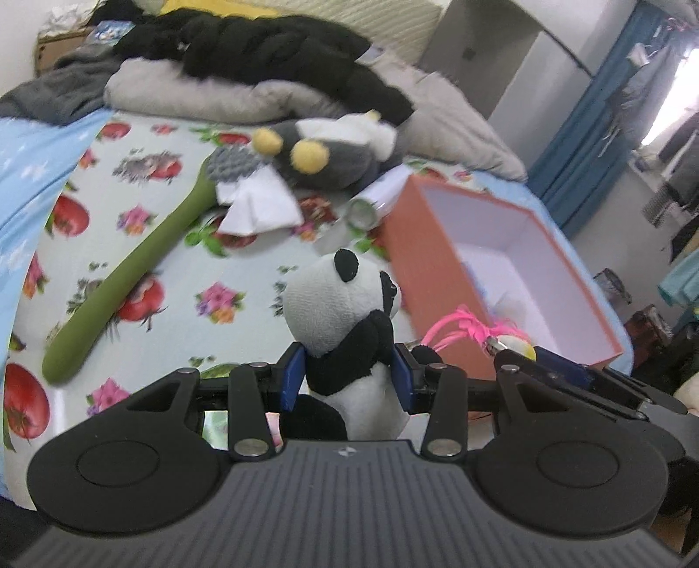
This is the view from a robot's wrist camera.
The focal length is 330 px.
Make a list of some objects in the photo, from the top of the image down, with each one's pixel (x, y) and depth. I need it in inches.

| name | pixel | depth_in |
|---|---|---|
| black blanket | [321, 55] | 24.0 |
| white cloth | [360, 129] | 22.5 |
| gray penguin plush toy | [351, 151] | 19.5 |
| blue curtain | [571, 178] | 76.0 |
| white cloth | [262, 202] | 16.8 |
| cardboard box | [448, 246] | 14.8 |
| long green plush toy | [96, 301] | 10.4 |

